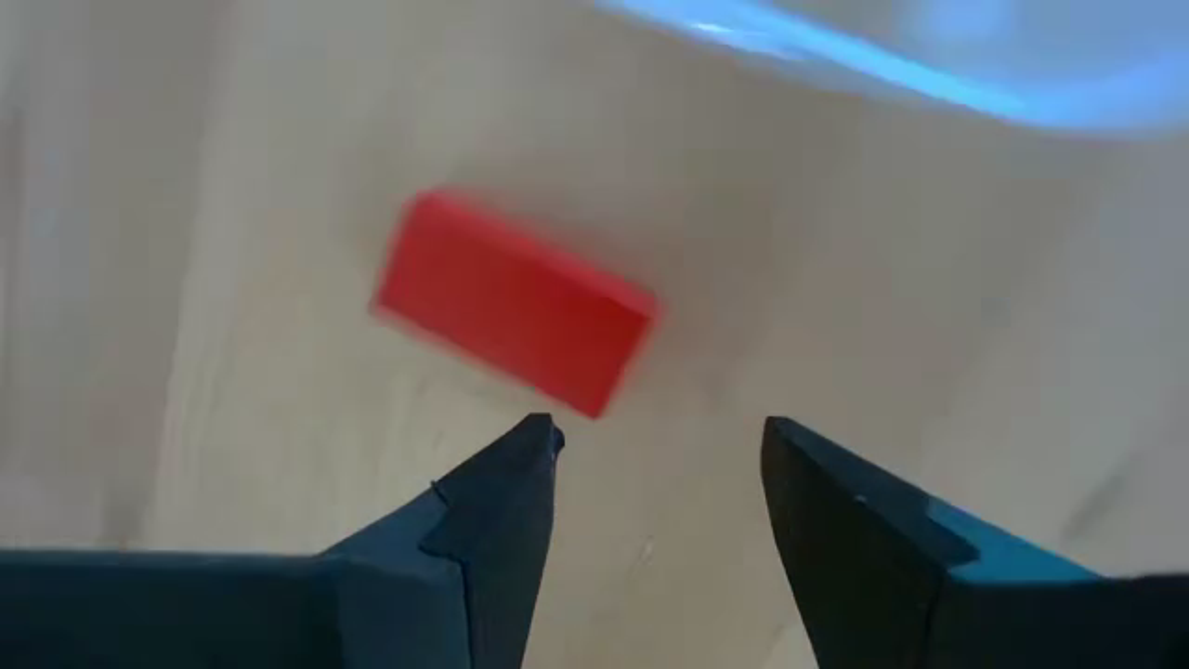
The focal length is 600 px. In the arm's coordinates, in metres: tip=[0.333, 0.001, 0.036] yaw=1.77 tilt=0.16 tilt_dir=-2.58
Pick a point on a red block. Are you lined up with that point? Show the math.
Red block: pixel (515, 303)
Going straight down, the gripper lands at: (649, 381)
Error right in the picture ≈ -0.031 m
Error up in the picture ≈ 0.022 m
Picture right, in the arm's axes = (cos(yaw), sin(yaw)) = (cos(1.77), sin(1.77)) = (-0.198, 0.980)
Picture up, in the arm's axes = (-sin(yaw), cos(yaw)) = (-0.980, -0.198)
Move = error right * picture right + error up * picture up = -0.031 * (-0.198, 0.980) + 0.022 * (-0.980, -0.198) = (-0.015, -0.035) m
New position = tip + move = (0.333, 0.001) + (-0.015, -0.035) = (0.318, -0.034) m
Length of the move = sqrt((-0.015)^2 + (-0.035)^2) = 0.038 m
Lined up (within 0.02 m)? 0.038 >= 0.02, so no
